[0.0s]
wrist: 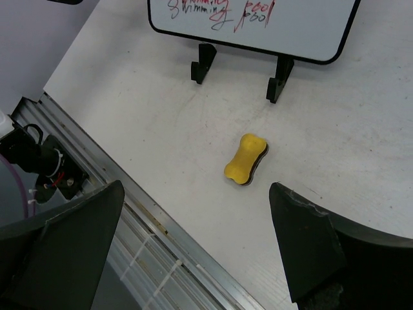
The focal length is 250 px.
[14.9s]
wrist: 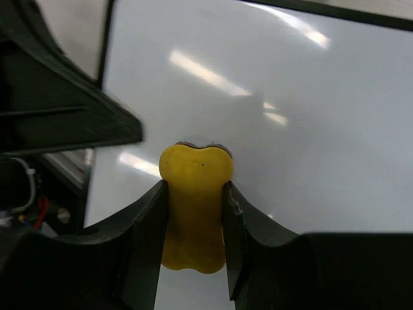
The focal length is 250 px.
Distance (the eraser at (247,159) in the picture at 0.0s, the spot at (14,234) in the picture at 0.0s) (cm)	30.9
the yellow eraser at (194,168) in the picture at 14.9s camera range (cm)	13.3
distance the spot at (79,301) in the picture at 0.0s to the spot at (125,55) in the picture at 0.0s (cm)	58.8
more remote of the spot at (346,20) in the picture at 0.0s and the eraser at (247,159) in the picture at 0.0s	eraser at (247,159) in the picture at 0.0s
